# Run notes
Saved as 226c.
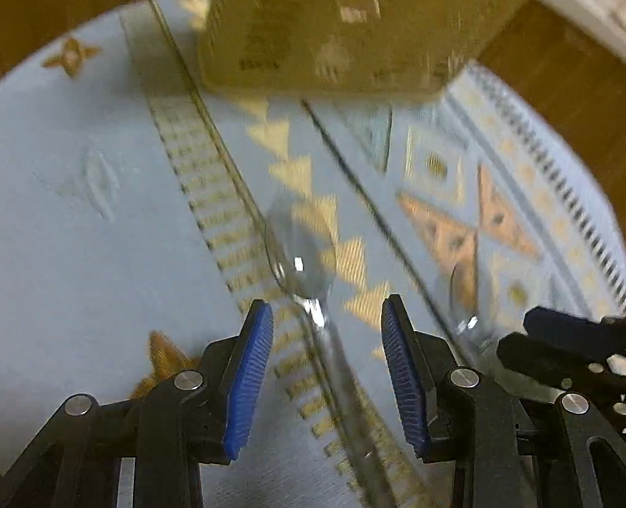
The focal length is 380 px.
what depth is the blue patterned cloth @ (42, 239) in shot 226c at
About 141 millimeters from the camera.

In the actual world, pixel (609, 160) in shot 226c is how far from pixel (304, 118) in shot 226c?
Roughly 976 millimeters.

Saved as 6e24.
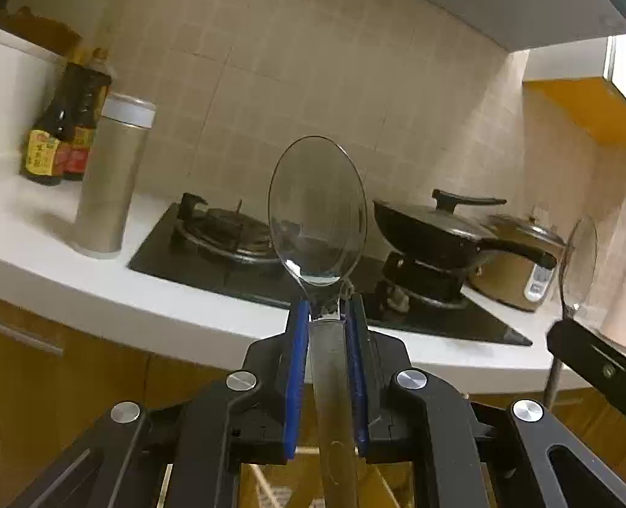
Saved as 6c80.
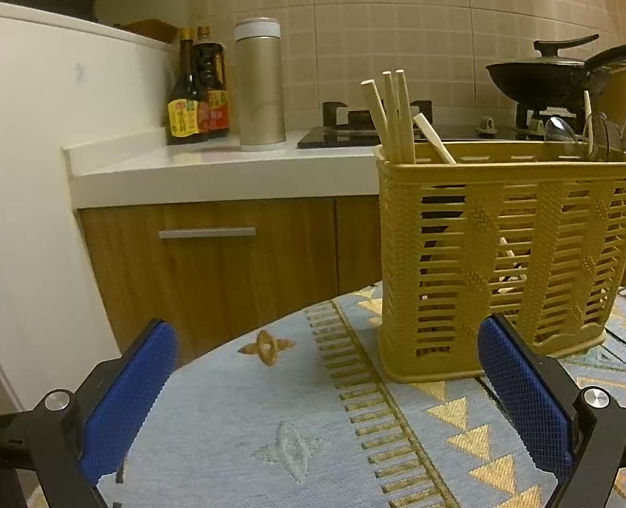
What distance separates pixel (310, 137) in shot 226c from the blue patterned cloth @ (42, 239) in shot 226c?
I get 155 millimeters.

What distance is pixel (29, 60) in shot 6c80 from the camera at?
Maybe 346 millimeters.

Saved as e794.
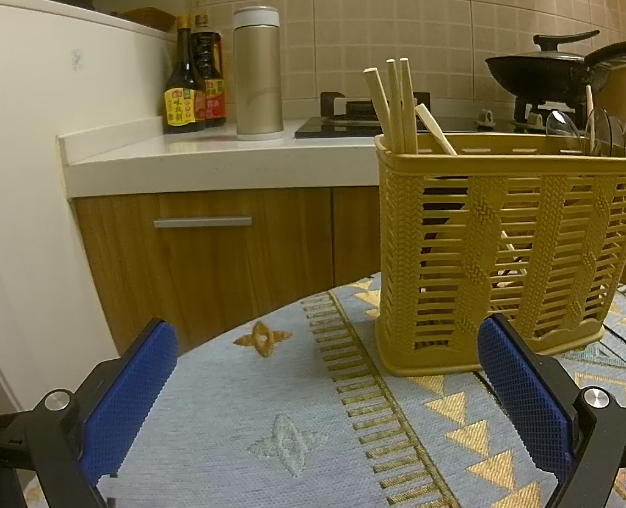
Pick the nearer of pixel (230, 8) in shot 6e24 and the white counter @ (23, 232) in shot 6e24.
It's the white counter @ (23, 232) in shot 6e24.

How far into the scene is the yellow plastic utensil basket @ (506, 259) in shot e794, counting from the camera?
Roughly 193 millimeters from the viewpoint.

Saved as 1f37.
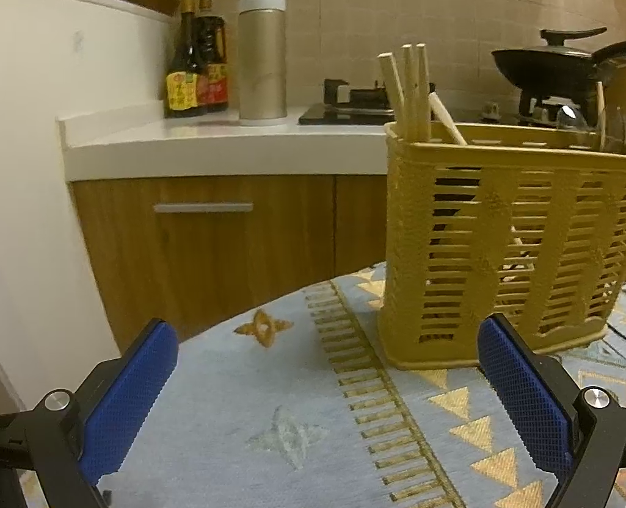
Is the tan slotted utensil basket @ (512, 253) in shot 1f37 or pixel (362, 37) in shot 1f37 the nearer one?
The tan slotted utensil basket @ (512, 253) in shot 1f37 is closer.

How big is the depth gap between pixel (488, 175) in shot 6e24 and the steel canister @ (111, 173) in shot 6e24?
About 678 millimeters.

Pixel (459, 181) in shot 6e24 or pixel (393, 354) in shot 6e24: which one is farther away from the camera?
Pixel (459, 181) in shot 6e24, by depth.

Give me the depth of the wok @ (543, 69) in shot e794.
Estimated at 581 millimeters.

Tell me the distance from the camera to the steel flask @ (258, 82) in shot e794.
Around 495 millimeters.

